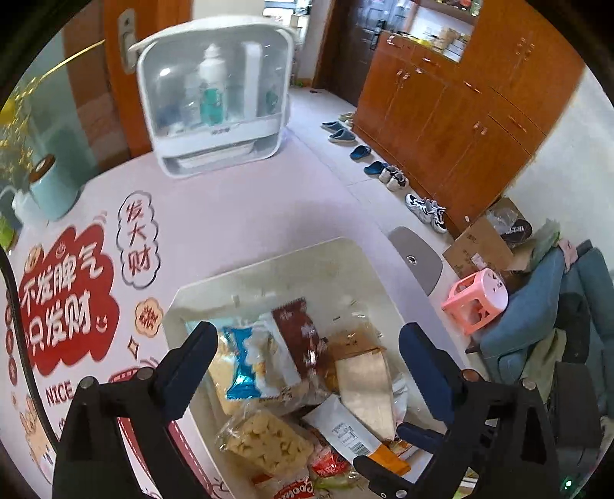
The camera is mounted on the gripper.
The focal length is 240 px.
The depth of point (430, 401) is 3 in.
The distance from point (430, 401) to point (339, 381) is 7 in.
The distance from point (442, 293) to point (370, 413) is 50 in.
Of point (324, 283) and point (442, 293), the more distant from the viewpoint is point (442, 293).
